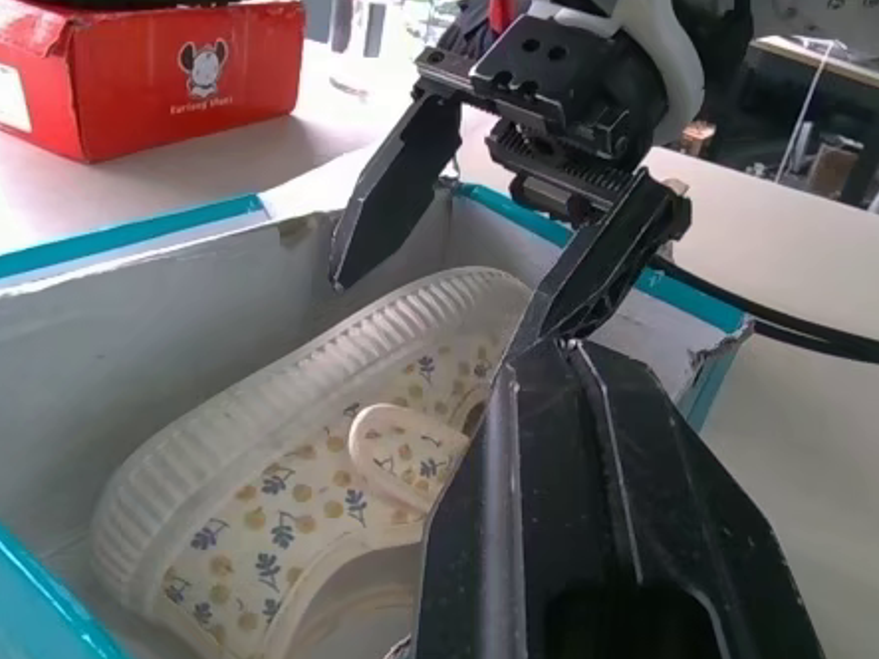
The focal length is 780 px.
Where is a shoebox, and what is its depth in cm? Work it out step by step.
Pixel: (94, 84)
Opposite edges: (79, 159), (93, 10)
Apparent size = √((93 − 79)² + (159 − 10)²) = 150 px
Real size ≈ 8.2 cm
Depth = focal length × real size / apparent size = 780 × 8.2 / 150 = 42.6 cm
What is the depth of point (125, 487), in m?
0.20
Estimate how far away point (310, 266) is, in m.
0.25
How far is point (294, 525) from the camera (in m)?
0.20
